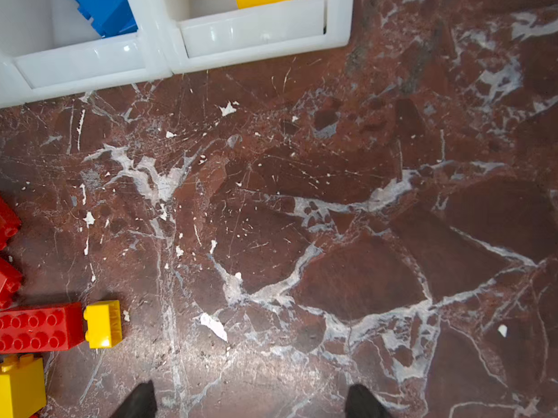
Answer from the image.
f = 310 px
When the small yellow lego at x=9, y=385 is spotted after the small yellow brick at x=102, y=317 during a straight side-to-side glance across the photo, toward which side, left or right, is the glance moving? Left
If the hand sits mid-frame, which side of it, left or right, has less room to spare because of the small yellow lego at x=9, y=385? Left
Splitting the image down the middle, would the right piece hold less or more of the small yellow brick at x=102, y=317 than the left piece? Less
